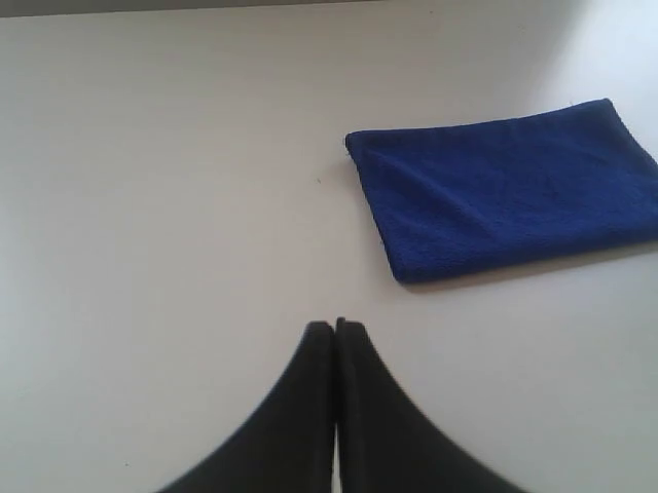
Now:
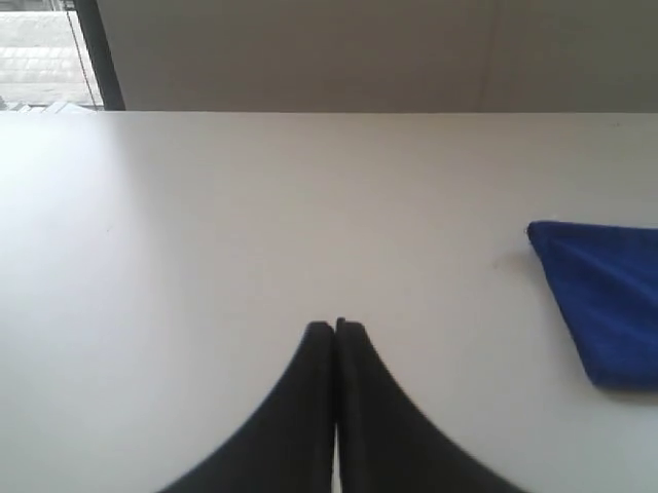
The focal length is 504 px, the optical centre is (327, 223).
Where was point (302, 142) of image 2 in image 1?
[111, 53]
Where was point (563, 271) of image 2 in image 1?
[377, 179]
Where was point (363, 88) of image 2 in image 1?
out of view
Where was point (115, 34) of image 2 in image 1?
out of view
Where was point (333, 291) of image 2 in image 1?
[163, 230]
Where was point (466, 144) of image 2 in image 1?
[290, 45]
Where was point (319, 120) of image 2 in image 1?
[128, 22]
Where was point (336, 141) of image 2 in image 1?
[151, 49]
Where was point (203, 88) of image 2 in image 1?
out of view
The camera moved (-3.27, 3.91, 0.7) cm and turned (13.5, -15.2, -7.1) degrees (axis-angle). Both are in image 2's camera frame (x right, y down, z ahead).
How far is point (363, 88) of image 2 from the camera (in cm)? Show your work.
Same point in image 1: out of view, so can't triangulate
Estimated depth ~ 75.4 cm
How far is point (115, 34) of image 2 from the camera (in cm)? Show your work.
Same point in image 1: out of view, so can't triangulate
Estimated depth ~ 73.5 cm
